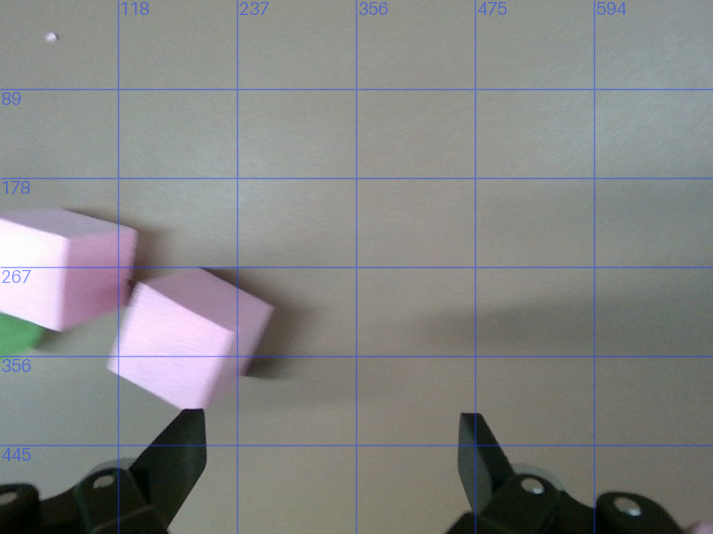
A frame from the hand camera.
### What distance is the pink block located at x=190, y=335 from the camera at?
24.3 cm.

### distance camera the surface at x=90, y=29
28.5 cm.

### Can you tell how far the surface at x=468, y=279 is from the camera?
27.5 cm.

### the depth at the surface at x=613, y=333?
26.7 cm.

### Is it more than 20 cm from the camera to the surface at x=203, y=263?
Yes.

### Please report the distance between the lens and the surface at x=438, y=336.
28.5 cm.

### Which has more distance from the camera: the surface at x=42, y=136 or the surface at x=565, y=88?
The surface at x=42, y=136.

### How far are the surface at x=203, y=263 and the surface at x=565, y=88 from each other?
25.6 cm.

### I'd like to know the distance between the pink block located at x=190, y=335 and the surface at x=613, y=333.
25.4 cm.

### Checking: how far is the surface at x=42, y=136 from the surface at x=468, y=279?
31.3 cm.

